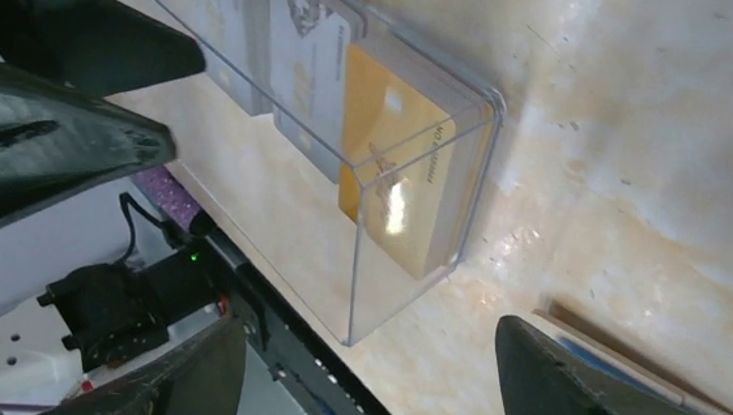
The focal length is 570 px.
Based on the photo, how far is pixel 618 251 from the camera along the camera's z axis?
0.174m

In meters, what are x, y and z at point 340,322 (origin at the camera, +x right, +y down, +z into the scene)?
(-0.018, 0.080, 0.385)

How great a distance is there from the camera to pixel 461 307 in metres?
0.259

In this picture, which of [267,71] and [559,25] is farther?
[267,71]

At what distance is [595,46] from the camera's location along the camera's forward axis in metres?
0.152

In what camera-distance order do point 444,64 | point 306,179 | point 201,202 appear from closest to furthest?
1. point 444,64
2. point 306,179
3. point 201,202

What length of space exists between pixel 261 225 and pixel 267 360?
0.205m

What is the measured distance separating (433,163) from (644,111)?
70mm

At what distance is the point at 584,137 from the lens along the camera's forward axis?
16.7 cm

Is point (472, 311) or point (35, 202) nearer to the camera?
point (35, 202)

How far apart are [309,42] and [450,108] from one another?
0.088m

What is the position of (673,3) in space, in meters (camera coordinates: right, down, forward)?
(0.072, -0.047, 0.131)

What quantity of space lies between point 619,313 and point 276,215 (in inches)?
10.02

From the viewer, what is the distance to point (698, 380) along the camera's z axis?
170mm

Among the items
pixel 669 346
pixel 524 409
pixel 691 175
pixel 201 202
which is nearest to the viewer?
pixel 524 409

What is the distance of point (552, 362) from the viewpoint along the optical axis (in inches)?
4.08

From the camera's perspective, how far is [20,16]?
0.219 meters

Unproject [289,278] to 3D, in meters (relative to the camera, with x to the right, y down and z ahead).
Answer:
(-0.058, 0.054, 0.428)

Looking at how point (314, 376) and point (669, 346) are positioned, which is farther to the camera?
point (314, 376)

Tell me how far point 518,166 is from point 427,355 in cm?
15.1

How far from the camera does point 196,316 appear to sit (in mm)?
567

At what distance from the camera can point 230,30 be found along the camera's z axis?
281 millimetres

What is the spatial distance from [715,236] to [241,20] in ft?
0.707
